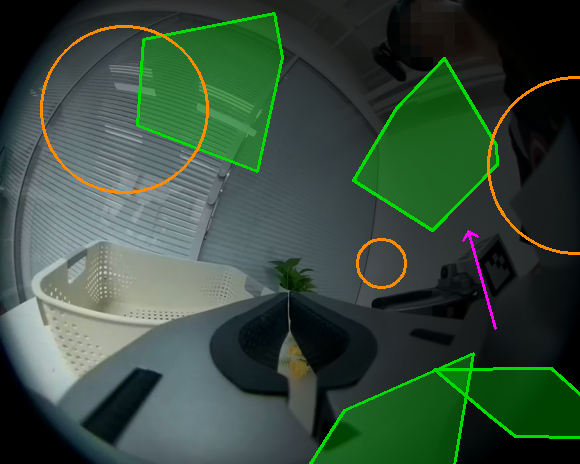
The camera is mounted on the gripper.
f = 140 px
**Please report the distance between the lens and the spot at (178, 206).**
around 0.381 metres

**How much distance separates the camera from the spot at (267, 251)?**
around 0.564 metres

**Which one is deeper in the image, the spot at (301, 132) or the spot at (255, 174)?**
the spot at (301, 132)

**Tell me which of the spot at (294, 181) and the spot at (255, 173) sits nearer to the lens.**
the spot at (255, 173)

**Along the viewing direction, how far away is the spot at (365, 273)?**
around 0.960 metres

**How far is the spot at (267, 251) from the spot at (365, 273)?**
around 0.831 metres

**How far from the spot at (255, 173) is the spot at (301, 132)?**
around 0.374 metres

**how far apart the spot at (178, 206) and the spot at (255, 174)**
around 0.312 metres

